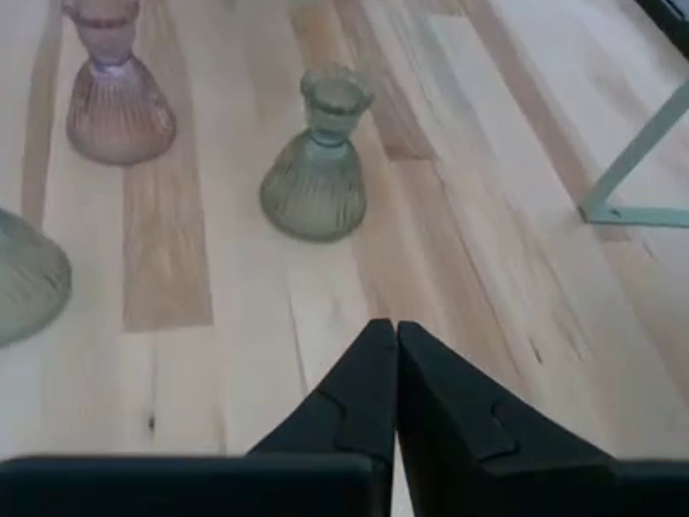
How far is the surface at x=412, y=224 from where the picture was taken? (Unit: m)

About 0.365 meters from the camera.

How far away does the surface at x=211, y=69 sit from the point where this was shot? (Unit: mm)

The camera is 416 millimeters from the surface at x=211, y=69.

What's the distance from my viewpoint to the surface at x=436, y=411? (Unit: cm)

7.1 centimeters or so.

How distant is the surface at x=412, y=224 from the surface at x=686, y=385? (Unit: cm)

Roughly 18.9 centimeters.

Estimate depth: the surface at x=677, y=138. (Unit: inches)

It's 18.8 inches away.

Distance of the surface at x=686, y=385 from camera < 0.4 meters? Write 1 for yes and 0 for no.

1

